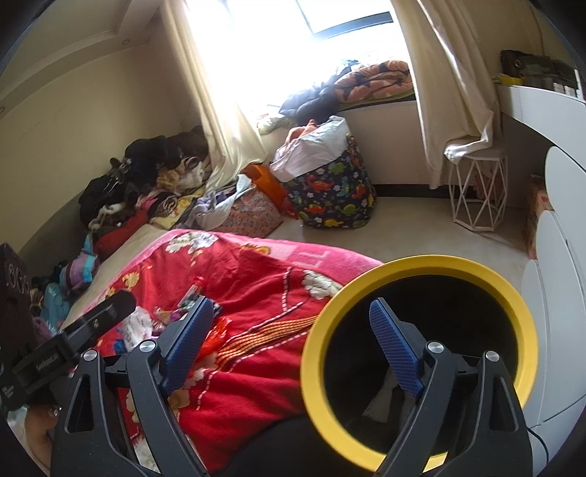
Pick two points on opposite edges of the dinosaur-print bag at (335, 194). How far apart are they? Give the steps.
Real size ≈ 49.8 cm
Endpoints: (302, 220), (366, 171)
Size in the image = √((366 − 302)² + (220 − 171)²) = 81 px
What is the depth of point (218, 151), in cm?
168.9
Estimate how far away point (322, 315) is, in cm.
25.9
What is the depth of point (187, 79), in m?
1.402
